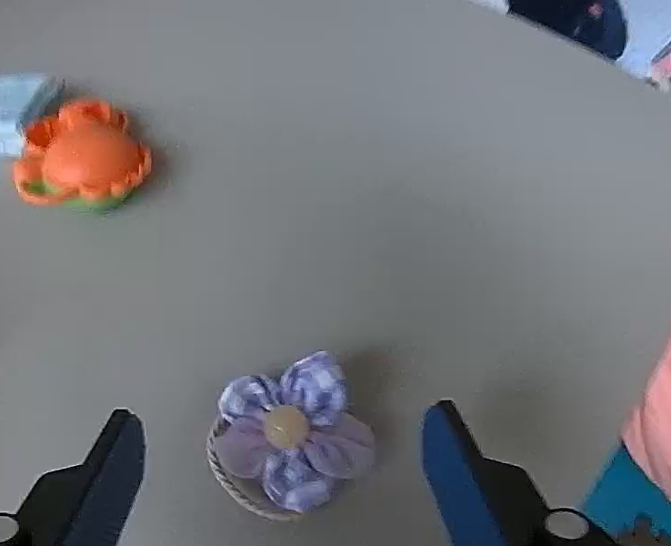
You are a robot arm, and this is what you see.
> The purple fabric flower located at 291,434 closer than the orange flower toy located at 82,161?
Yes.
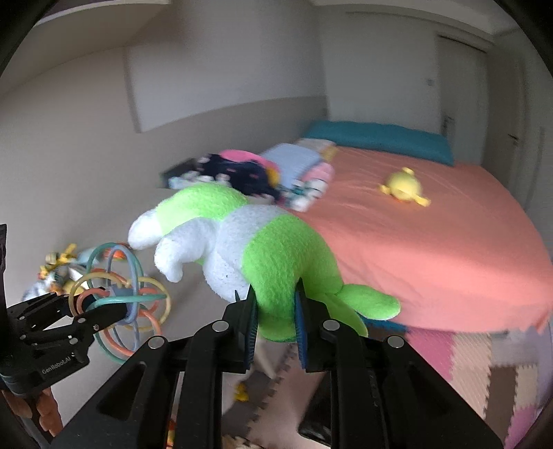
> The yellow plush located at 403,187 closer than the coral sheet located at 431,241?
No.
